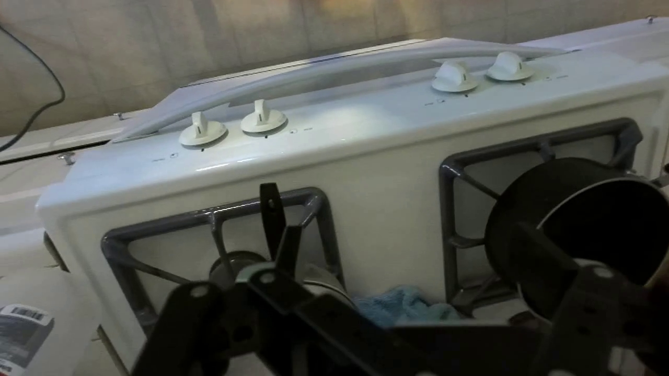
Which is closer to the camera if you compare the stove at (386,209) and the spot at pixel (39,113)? The stove at (386,209).
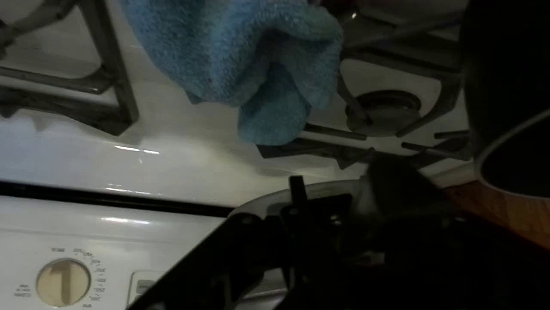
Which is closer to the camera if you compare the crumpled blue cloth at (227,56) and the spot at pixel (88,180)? The crumpled blue cloth at (227,56).
